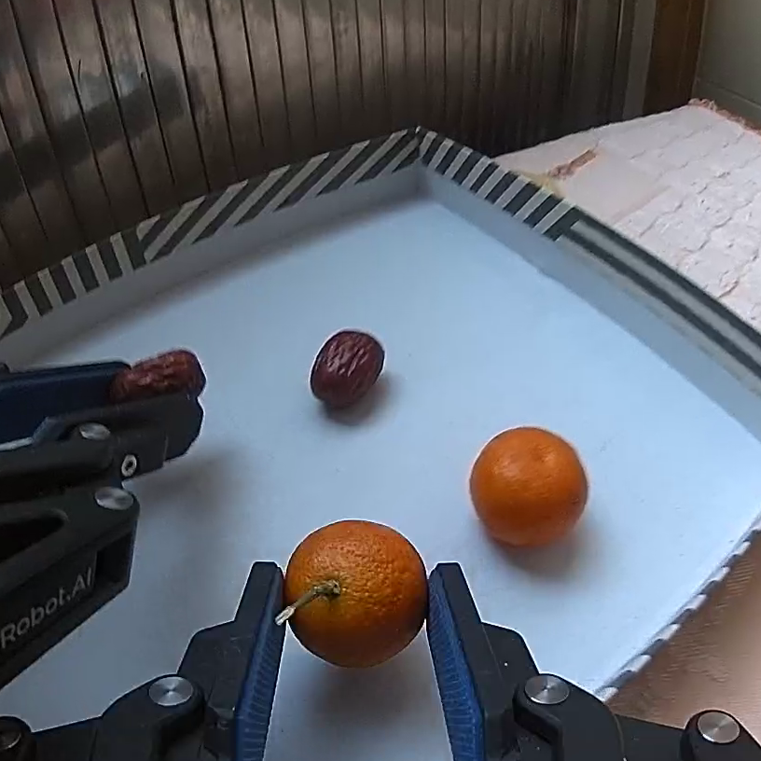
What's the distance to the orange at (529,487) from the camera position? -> 13.6 centimeters
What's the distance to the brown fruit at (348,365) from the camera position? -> 17.9 centimeters
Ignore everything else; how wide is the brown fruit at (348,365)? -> 2.0 centimeters
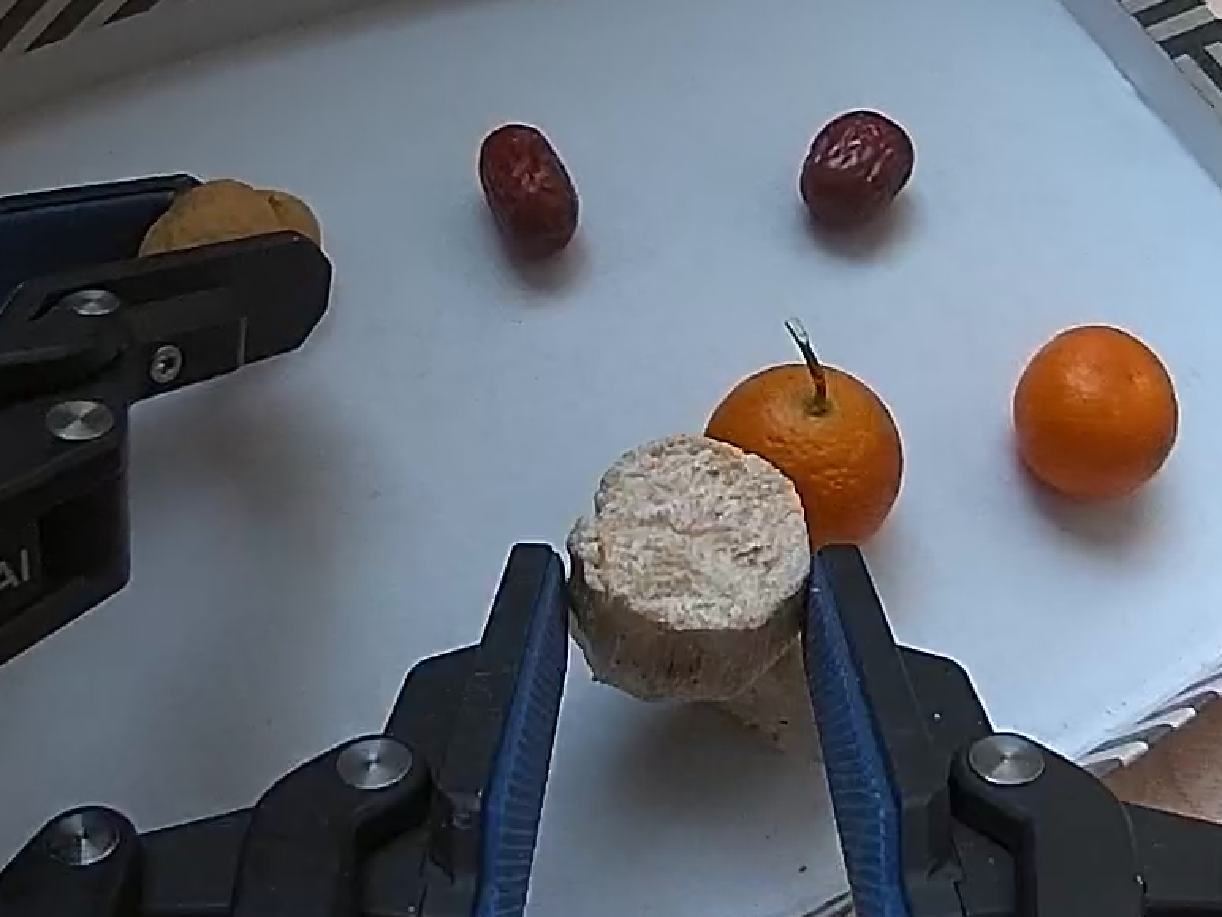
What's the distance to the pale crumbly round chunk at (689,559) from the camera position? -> 11.5 centimeters
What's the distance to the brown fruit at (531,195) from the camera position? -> 17.9 centimeters
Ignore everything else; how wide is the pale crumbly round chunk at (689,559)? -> 2.8 centimeters
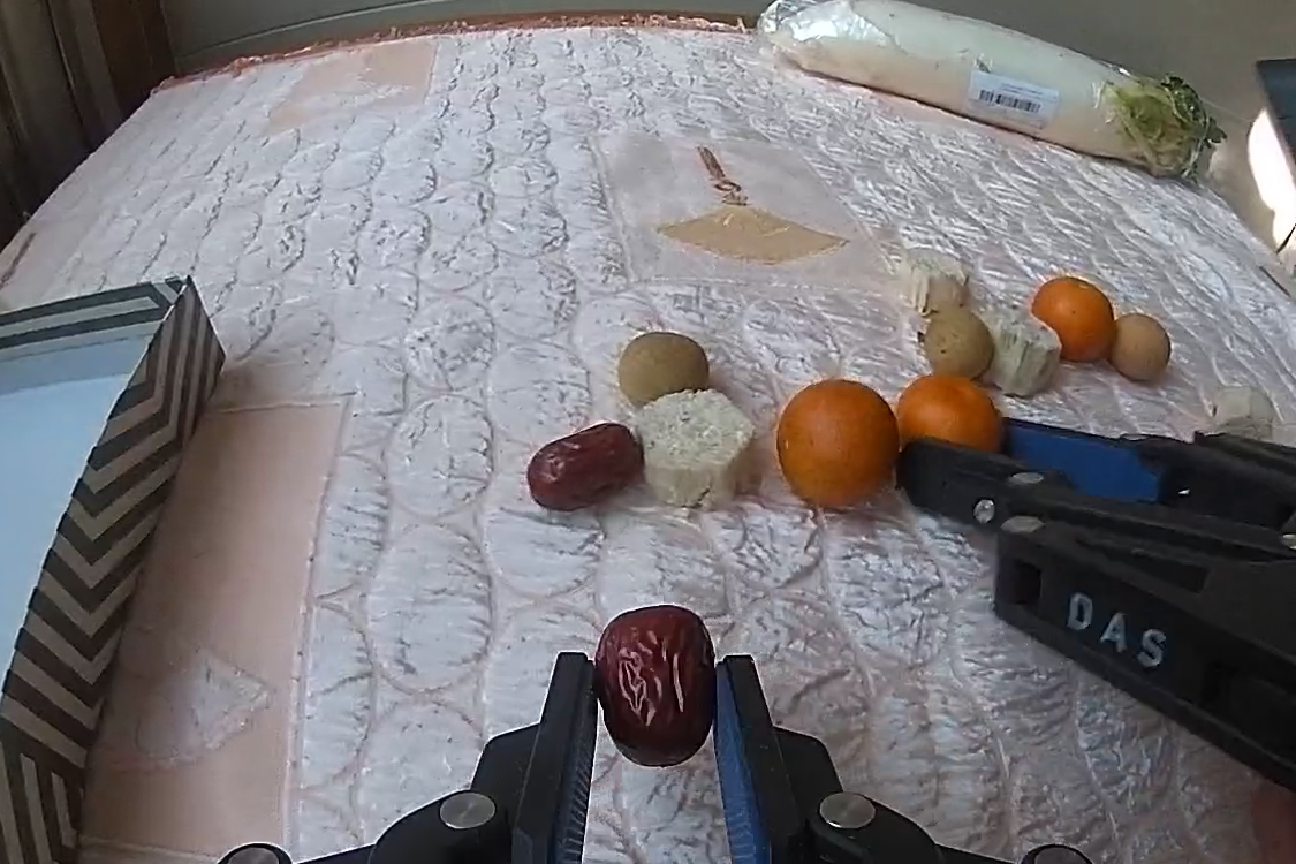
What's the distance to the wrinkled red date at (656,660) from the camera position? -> 11.7 centimeters
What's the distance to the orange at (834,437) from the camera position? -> 16.6 centimeters
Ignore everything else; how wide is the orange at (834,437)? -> 3.1 centimeters
